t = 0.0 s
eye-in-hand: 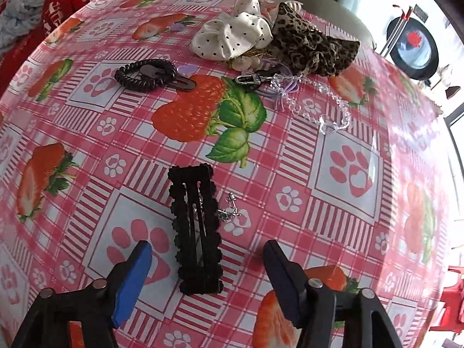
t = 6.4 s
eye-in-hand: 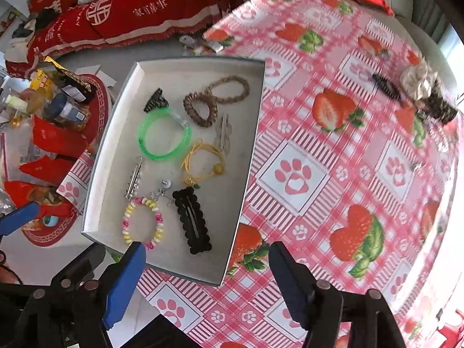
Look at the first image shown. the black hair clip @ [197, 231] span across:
2.7 centimeters.
